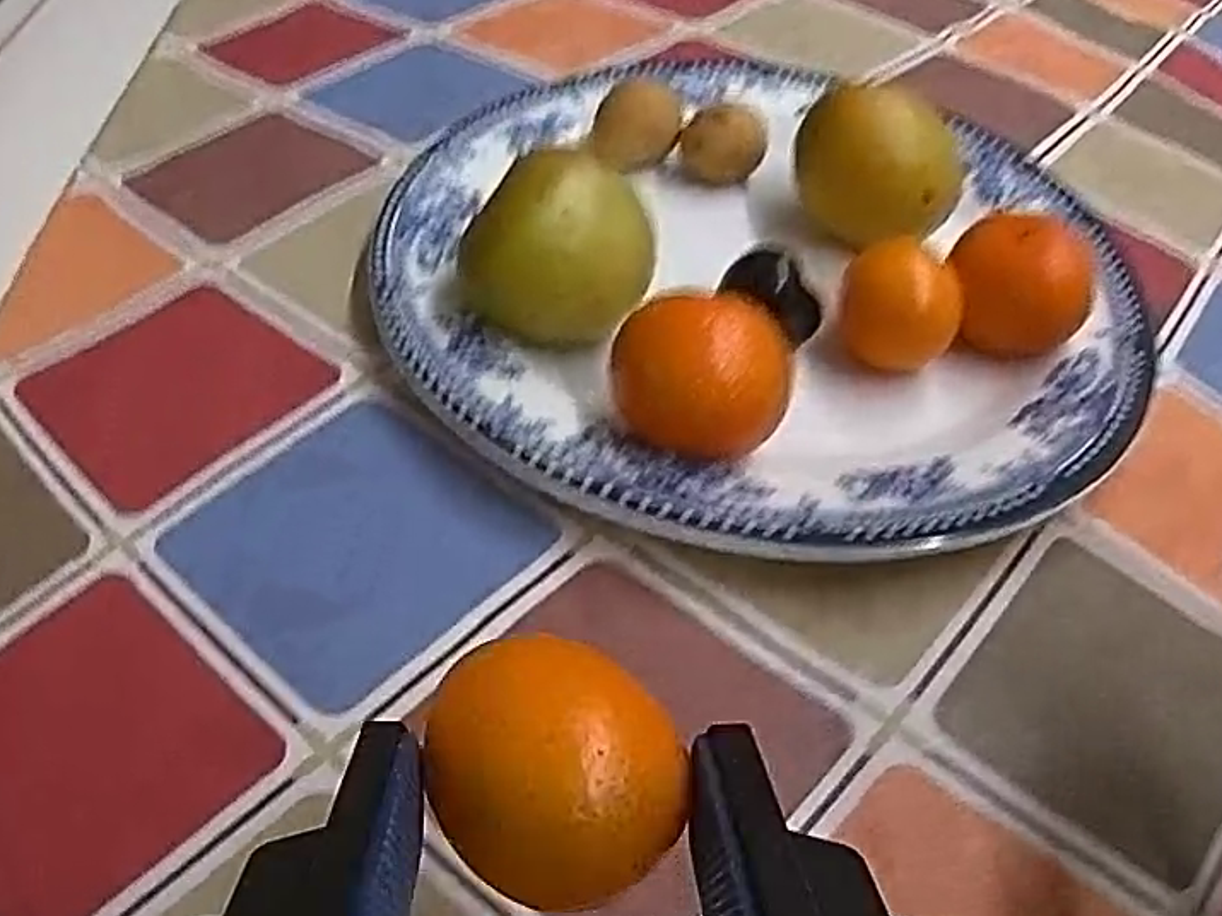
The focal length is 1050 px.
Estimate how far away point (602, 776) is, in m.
0.11
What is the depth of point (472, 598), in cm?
21.6
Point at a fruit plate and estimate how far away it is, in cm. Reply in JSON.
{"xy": [969, 448], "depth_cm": 23.3}
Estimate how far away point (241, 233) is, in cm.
30.4
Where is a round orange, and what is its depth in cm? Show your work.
Position in the image: (551, 764)
Opposite edges: (451, 672), (648, 869)
Span in the image = √((648 - 451)² + (869 - 672)²) = 279 px
Physical span ≈ 3.1 cm
Distance = focal length · physical span / span in the image = 1050 · 3.1 / 279 = 11.7 cm
